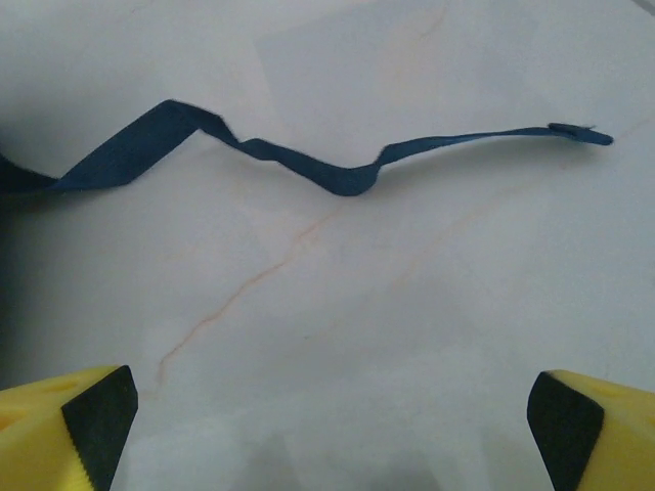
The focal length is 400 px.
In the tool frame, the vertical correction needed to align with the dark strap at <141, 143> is 2.8 centimeters up.
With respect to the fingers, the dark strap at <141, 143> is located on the left.
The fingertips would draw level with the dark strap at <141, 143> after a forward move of 13.2 centimeters.
